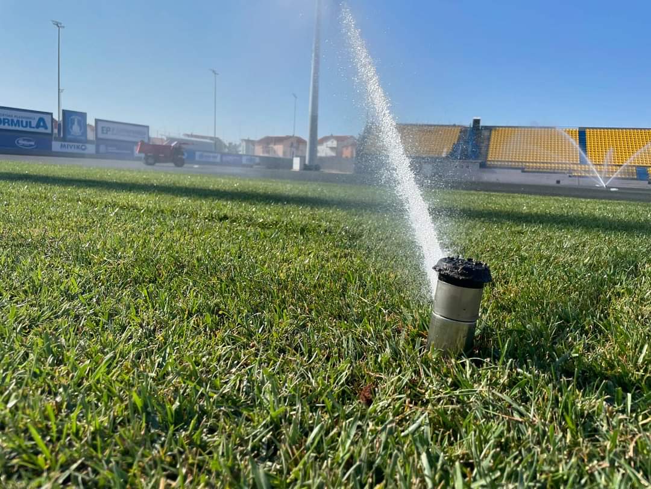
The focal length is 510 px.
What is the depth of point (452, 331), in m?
0.524
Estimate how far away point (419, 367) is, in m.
0.526
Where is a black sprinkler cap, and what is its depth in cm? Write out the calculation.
Pixel: (463, 272)
Edge pixels: (434, 267), (492, 278)
Apparent span = √((492 − 434)² + (278 − 267)²) = 59 px
True span ≈ 5.9 cm
Distance from the camera = focal length × true span ÷ apparent span = 510 × 5.9 ÷ 59 = 51.0 cm
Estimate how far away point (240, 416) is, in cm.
50.8
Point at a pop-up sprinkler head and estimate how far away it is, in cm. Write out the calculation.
Pixel: (457, 303)
Edge pixels: (446, 352), (467, 259)
Apparent span = √((467 − 446)² + (352 − 259)²) = 95 px
True span ≈ 9.7 cm
Distance from the camera = focal length × true span ÷ apparent span = 510 × 9.7 ÷ 95 = 52.1 cm
